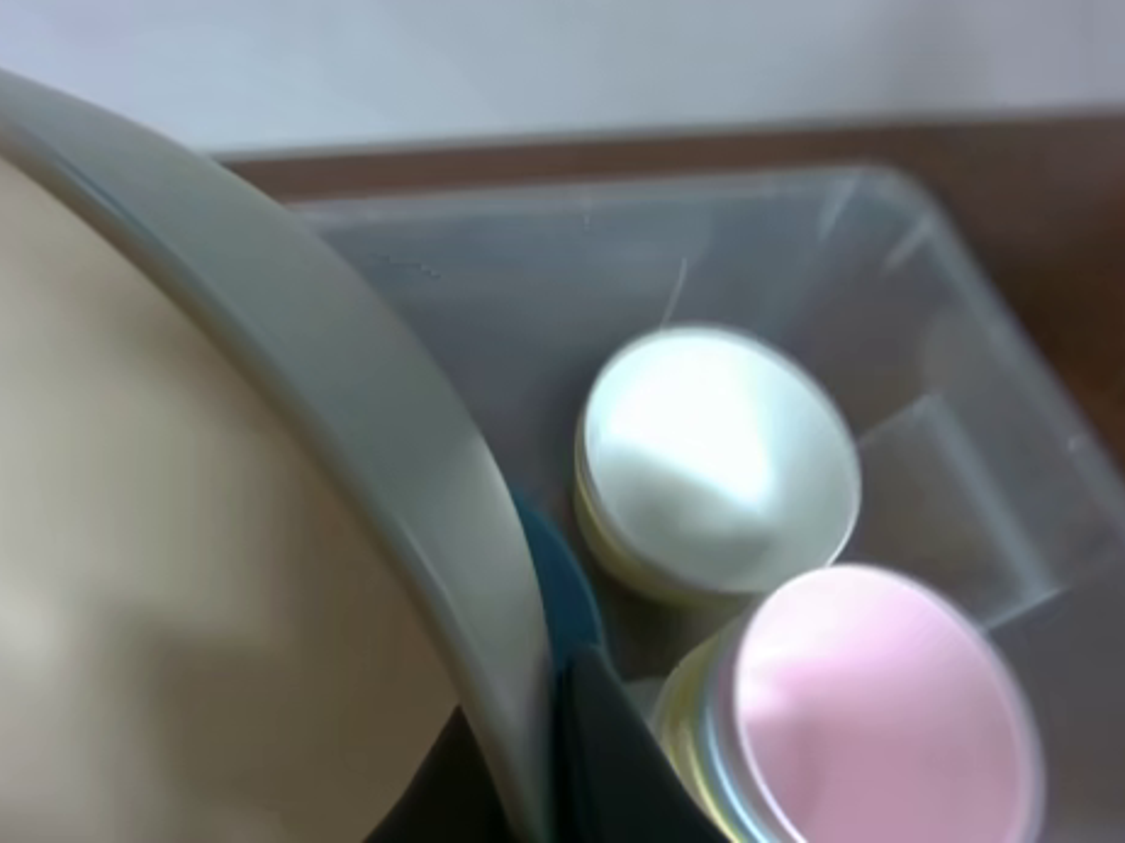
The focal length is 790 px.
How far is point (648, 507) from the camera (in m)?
0.32
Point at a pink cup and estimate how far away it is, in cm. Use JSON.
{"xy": [872, 719], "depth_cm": 23.0}
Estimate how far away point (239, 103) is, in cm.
41.7
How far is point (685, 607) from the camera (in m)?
0.31
